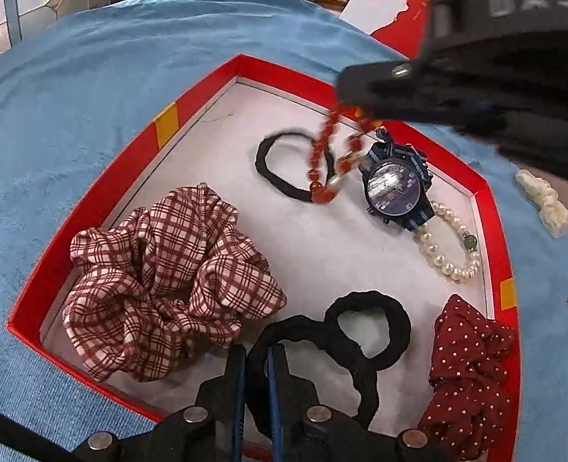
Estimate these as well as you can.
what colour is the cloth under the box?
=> the cloth is blue.
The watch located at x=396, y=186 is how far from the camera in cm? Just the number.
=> 18.5
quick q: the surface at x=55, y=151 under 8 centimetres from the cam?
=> Nope.
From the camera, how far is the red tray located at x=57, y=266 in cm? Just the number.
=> 9.9
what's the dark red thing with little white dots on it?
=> it's a fabric scrunchie.
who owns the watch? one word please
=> unknown
